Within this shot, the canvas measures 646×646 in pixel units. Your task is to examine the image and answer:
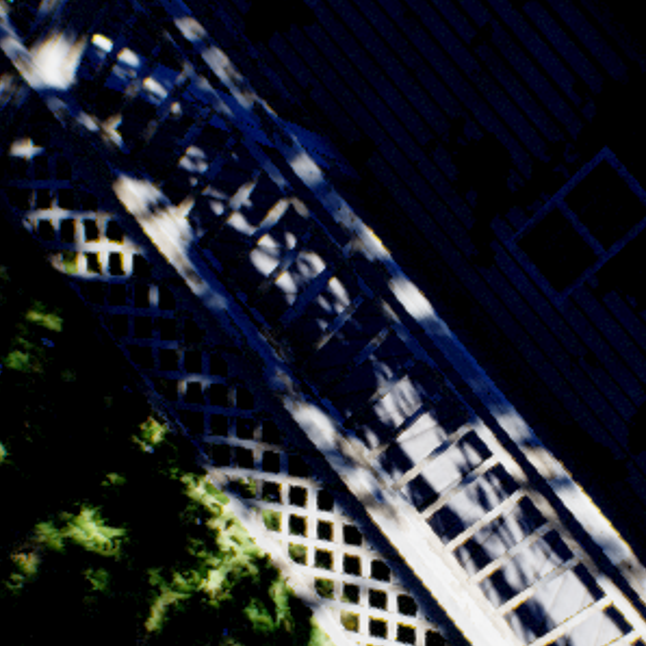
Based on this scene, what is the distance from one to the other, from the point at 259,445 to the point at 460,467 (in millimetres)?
1812

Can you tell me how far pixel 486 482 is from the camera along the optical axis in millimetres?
5811

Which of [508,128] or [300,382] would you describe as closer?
[300,382]

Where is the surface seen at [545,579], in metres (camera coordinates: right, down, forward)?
(1.36, 1.56, 3.89)

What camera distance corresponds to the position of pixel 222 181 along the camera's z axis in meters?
6.54

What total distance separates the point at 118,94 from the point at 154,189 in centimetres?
133

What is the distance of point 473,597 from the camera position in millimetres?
4095

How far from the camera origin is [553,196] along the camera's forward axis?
339 inches

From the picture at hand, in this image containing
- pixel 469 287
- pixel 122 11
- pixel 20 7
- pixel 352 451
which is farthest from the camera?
pixel 122 11

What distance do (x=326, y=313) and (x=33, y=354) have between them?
7.30ft

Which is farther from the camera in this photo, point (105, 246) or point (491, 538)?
point (105, 246)

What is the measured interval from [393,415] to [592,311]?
4087mm

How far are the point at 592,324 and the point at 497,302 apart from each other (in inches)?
49.4

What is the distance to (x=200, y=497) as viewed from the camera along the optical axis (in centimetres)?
491

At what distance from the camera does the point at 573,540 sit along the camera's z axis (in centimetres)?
380

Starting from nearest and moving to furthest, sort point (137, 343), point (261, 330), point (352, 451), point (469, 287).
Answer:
point (352, 451) → point (261, 330) → point (137, 343) → point (469, 287)

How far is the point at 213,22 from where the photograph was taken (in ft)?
36.2

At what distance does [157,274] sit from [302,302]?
119cm

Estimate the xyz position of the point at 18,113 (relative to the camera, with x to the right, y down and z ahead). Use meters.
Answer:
(-2.04, -1.36, 5.63)

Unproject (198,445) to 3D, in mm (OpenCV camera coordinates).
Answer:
(-878, 920, 5164)

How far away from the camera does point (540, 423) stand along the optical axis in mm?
8181

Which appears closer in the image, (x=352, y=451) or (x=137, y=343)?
(x=352, y=451)

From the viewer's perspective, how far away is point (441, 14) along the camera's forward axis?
9297mm
